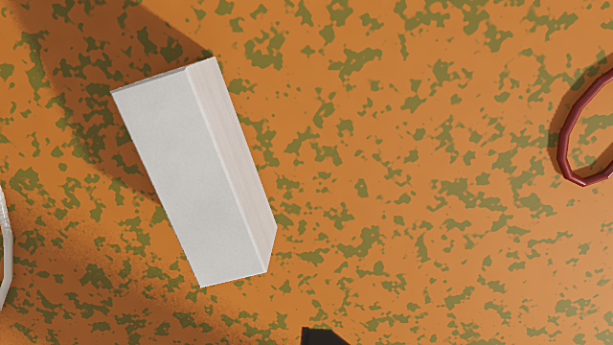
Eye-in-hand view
Judging by eye, the block at (201, 169) is 0.159 metres from the camera.
The distance separating the block at (201, 169) and the spot at (395, 303) is roughly 0.132 metres.
Between the spot at (266, 109) and the spot at (569, 307), the distance is 0.191 metres.
Ranking the spot at (215, 139) and the spot at (395, 303) by depth, the farther comes out as the spot at (395, 303).
